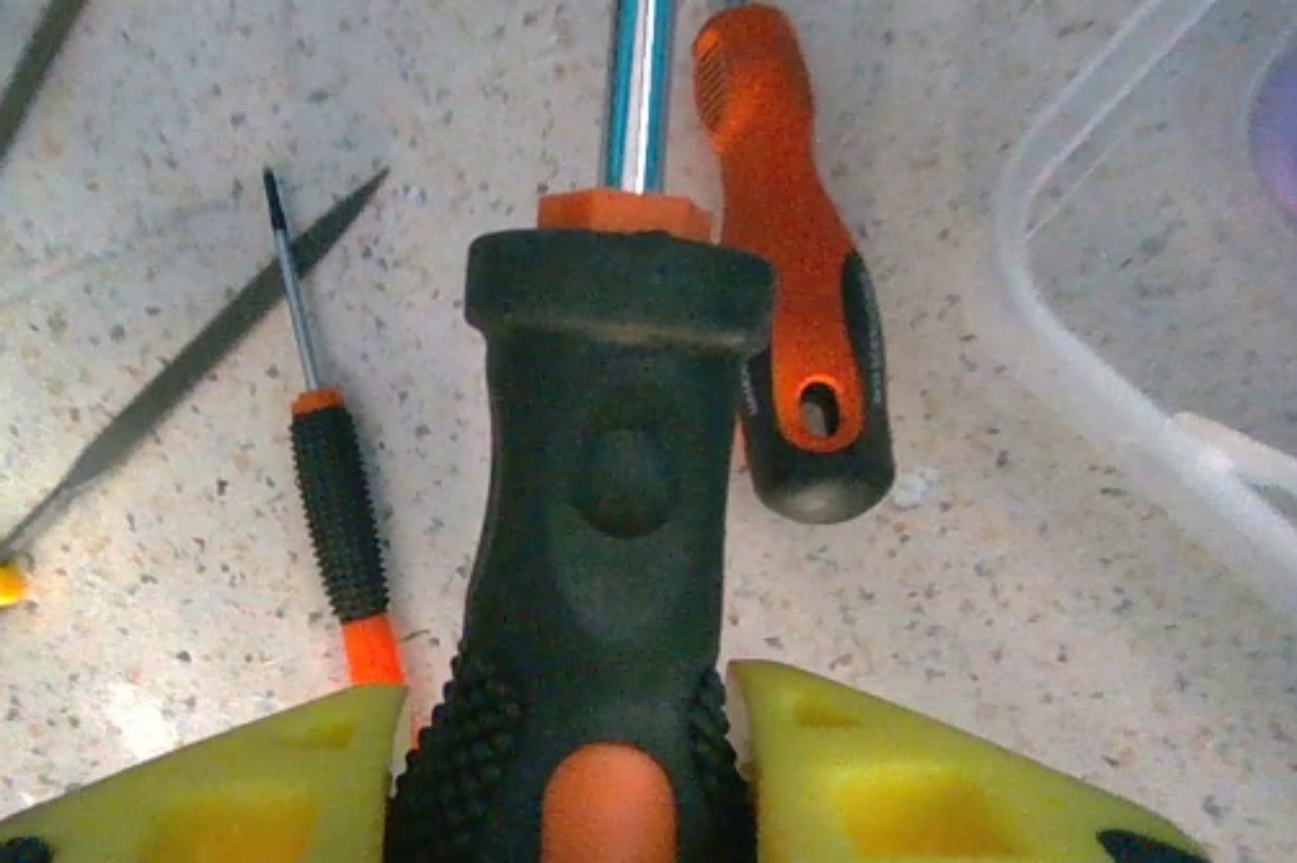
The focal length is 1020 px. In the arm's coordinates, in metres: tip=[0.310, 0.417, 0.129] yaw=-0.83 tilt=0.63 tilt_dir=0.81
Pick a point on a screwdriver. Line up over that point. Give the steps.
Screwdriver: at (608, 445)
Where the gripper would land: (564, 726)
Offset right in the image: about 0.005 m
Offset up in the image: about 0.024 m
Image right, in the arm's axes = (cos(yaw), sin(yaw)) = (cos(-0.83), sin(-0.83)) = (0.675, -0.738)
Image up, in the arm's axes = (-sin(yaw), cos(yaw)) = (0.738, 0.675)
Move = offset right * image right + offset up * image up = 0.005 * (0.675, -0.738) + 0.024 * (0.738, 0.675) = (0.021, 0.013) m
New position = tip + move = (0.310, 0.417) + (0.021, 0.013) = (0.331, 0.430) m
Distance to move = sqrt(0.021^2 + 0.013^2) = 0.025 m
Lined up before moving (within 0.02 m)? 0.025 >= 0.02, so no
